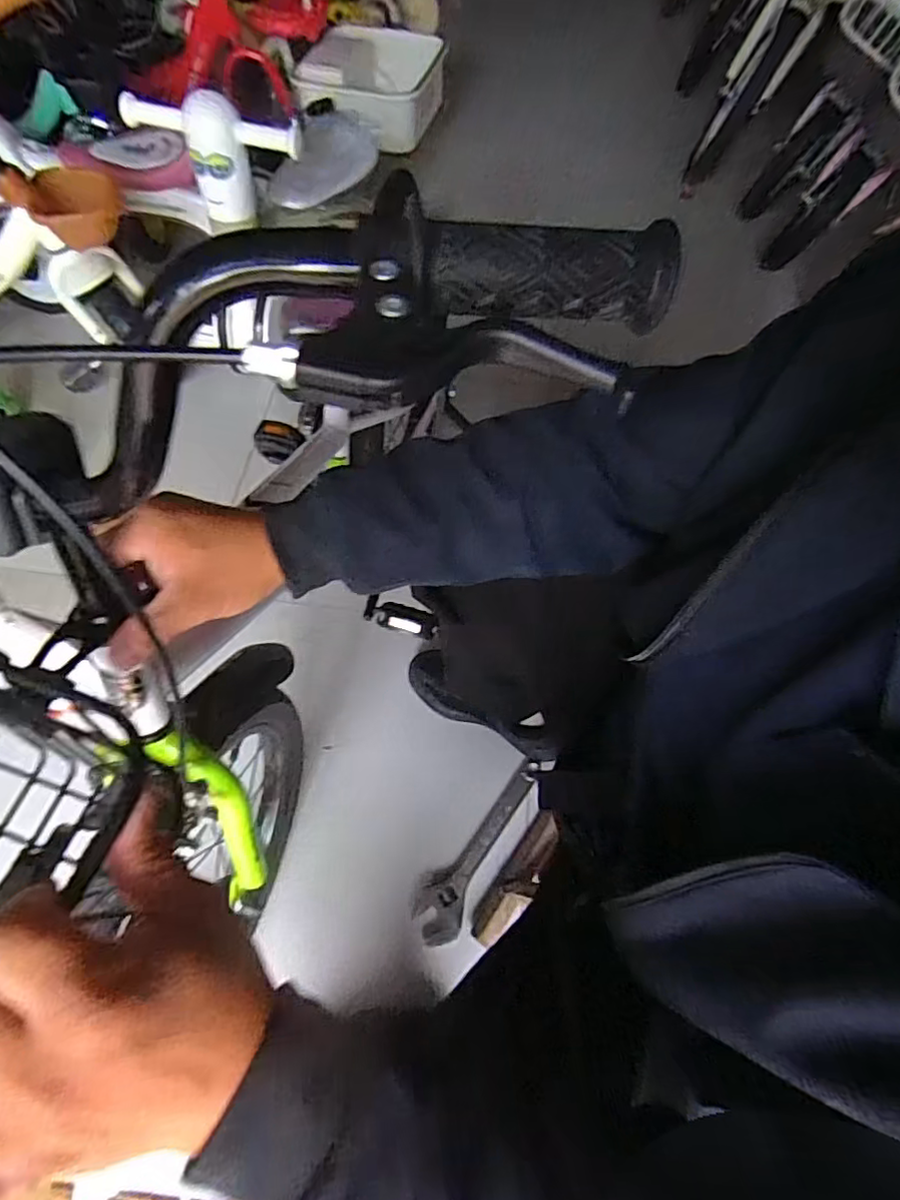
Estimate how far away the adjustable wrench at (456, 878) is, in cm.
88.7
